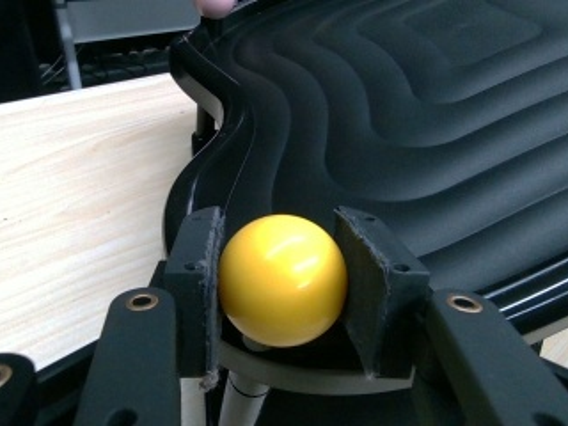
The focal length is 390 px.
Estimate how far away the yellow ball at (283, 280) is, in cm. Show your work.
Physical size ≈ 3.1 cm
Edges: (283, 215), (283, 347)
Apparent size = 347 - 215 = 132 px
Distance from the camera = focal length * physical size / apparent size = 390 * 3.1 / 132 = 9.2 cm
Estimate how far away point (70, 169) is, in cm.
31.6
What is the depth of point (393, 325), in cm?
7.4
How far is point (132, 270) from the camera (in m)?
0.250
